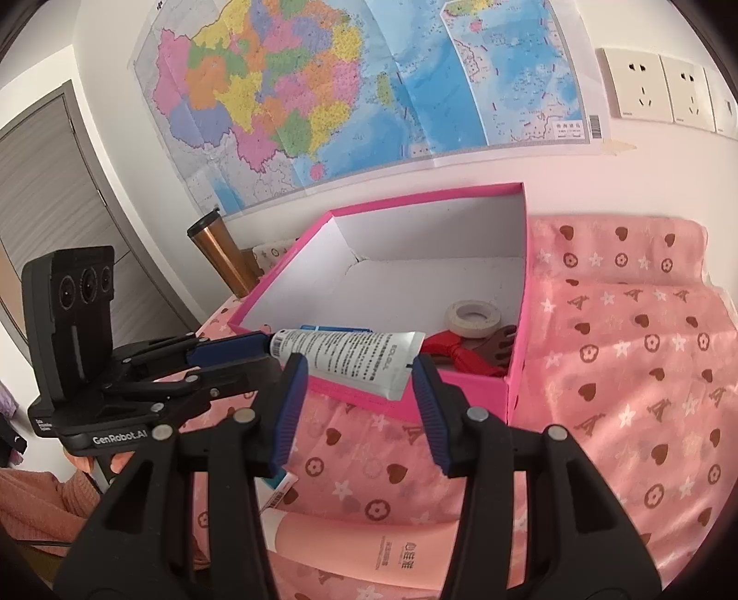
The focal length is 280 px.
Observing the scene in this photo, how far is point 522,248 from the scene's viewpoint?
312 mm

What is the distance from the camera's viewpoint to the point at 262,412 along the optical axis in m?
0.078

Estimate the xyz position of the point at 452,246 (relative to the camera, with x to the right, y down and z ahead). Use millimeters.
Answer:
(129, -59, 369)

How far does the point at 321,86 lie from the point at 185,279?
1.274m

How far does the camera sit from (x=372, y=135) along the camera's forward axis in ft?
1.155

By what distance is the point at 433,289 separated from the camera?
0.355 metres

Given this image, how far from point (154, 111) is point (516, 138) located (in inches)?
34.15

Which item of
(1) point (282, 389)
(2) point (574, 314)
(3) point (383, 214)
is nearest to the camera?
(1) point (282, 389)

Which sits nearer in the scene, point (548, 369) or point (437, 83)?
point (548, 369)

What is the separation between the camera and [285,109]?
0.379 metres

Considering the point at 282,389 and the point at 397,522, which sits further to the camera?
the point at 397,522

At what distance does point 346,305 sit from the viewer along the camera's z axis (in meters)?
0.405

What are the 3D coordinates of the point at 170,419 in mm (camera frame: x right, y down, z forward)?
(-81, 56, 94)

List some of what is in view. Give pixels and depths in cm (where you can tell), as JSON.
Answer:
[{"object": "pink bottle", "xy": [369, 545]}, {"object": "pink patterned cloth", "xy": [637, 360]}, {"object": "pink box", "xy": [489, 393], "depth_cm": 13.9}, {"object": "tube", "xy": [351, 356], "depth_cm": 13.6}, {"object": "copper tumbler", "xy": [222, 252], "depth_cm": 54.0}]

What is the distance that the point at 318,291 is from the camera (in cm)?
42.1

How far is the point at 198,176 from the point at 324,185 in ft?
1.367

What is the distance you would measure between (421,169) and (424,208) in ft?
0.191

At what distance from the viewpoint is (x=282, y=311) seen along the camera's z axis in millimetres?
366
